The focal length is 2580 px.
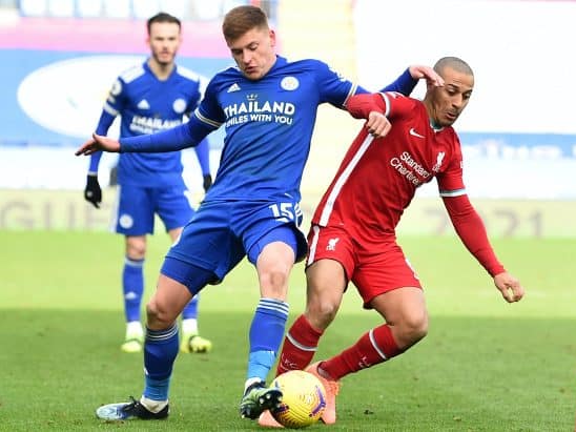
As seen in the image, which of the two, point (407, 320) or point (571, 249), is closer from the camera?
point (407, 320)

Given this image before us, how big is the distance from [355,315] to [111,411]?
40.9 feet

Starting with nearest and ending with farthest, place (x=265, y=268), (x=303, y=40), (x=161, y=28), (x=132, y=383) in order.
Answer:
1. (x=265, y=268)
2. (x=132, y=383)
3. (x=161, y=28)
4. (x=303, y=40)

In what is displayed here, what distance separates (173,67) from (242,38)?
796 centimetres

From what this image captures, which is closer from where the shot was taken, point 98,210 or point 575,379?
point 575,379

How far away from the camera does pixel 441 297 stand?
28.6m

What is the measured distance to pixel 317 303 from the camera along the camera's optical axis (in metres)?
12.9

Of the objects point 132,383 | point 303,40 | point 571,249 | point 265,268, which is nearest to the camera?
point 265,268

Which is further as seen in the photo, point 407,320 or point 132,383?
point 132,383

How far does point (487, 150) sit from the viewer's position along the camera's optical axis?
39353 millimetres

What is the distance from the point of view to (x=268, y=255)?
11.9 m

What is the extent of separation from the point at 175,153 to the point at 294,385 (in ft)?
28.9

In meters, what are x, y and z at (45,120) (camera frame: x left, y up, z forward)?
(3.69, 1.46, 39.21)

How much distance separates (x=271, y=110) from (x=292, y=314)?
12681mm

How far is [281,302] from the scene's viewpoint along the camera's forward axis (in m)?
11.9

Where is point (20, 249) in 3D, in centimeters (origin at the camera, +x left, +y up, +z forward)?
(340, -43, 3271)

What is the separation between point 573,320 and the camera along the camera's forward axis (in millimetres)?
25149

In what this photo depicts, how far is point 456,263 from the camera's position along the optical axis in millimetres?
32975

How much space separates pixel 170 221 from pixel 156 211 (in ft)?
0.87

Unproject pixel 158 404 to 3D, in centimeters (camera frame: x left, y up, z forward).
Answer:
(66, -95, 1301)

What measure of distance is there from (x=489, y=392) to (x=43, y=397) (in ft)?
9.22

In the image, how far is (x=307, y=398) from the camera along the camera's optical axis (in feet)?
39.4

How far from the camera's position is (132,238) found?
2042cm
